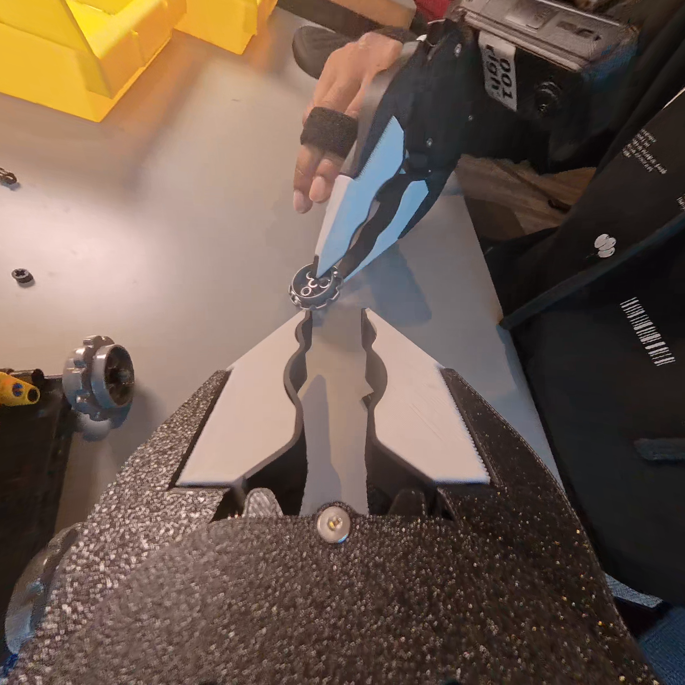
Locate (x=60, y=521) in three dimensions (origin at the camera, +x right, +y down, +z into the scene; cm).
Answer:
(-12.3, 7.8, 12.5)

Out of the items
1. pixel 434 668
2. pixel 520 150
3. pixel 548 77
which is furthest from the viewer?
pixel 520 150

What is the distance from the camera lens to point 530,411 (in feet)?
0.774

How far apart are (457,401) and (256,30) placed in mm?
472

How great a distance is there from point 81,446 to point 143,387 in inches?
1.41

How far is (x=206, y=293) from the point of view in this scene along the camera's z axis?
197 mm

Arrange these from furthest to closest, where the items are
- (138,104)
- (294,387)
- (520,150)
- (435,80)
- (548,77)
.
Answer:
(520,150) → (138,104) → (435,80) → (548,77) → (294,387)

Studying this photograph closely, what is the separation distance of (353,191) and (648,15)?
300 mm

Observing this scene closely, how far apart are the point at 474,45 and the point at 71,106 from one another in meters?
0.294

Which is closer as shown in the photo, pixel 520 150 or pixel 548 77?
pixel 548 77

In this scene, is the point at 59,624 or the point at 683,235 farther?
the point at 683,235

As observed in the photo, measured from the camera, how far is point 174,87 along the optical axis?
0.290 meters

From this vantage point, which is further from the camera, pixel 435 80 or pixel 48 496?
pixel 435 80

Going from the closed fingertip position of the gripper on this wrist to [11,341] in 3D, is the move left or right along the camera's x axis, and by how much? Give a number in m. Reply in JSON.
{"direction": "left", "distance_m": 0.173}

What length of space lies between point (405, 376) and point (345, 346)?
0.120 meters

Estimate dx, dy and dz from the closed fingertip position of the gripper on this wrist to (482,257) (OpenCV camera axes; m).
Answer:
(0.155, -0.079, 0.164)

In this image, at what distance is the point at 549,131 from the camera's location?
15.9 centimetres

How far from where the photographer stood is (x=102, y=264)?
0.184 metres

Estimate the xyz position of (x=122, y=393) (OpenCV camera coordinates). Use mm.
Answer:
(-109, 25, 143)

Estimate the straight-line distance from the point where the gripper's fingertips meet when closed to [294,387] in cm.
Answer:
6.4

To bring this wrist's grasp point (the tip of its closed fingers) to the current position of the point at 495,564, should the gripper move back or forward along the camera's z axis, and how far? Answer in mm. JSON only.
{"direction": "back", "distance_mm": 106}

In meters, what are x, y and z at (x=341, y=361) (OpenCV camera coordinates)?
(0.000, 0.014, 0.205)

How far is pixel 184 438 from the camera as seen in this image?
0.236 ft

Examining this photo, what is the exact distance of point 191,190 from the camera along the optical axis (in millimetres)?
235

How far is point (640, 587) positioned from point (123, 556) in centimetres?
30.7

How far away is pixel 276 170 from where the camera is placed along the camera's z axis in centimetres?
28.0

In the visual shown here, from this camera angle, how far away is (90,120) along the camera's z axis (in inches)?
9.21
